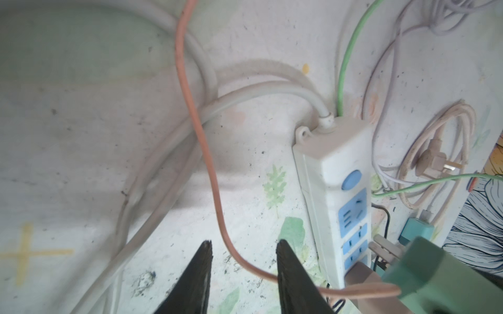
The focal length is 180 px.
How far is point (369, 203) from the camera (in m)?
0.16
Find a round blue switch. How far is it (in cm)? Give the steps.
Position in the image: (351, 180)
Endpoints: (342, 189), (360, 172)
Size in pixels = √((360 - 342)² + (189 - 172)²) = 25 px
True size ≈ 1.9 cm
Depth = focal length × true size / size in pixels = 180 × 1.9 / 25 = 13.7 cm
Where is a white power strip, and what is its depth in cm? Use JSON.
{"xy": [332, 156], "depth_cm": 11.6}
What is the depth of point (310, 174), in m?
0.13
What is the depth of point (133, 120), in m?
0.09
